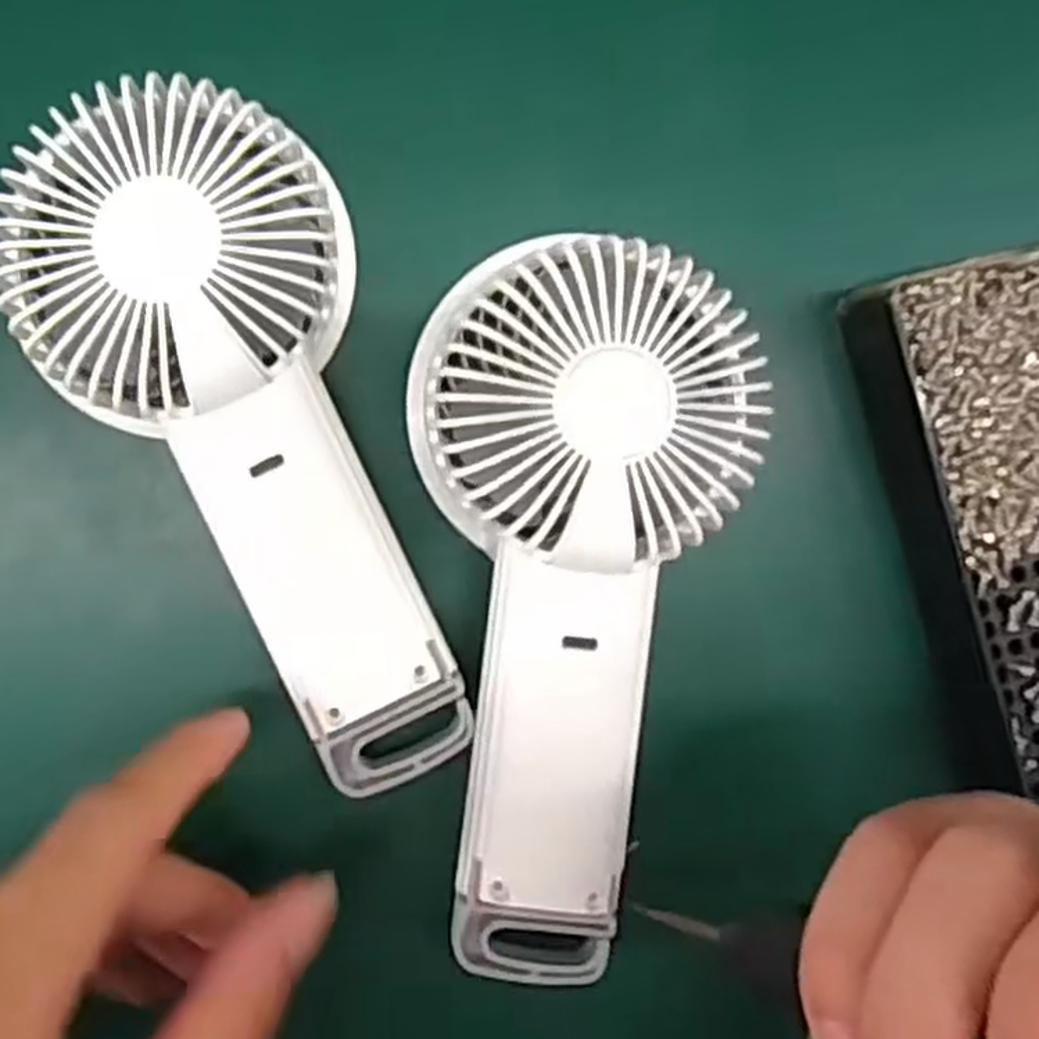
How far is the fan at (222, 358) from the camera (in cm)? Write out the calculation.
Edges: (31, 129), (468, 744)
True size ≈ 18.8 cm
Size in the image = sqrt((468 - 31)^2 + (744 - 129)^2) = 754 px
Focal length ≈ 970 px
Distance from the camera = focal length * true size / size in the image = 970 * 18.8 / 754 = 24.2 cm
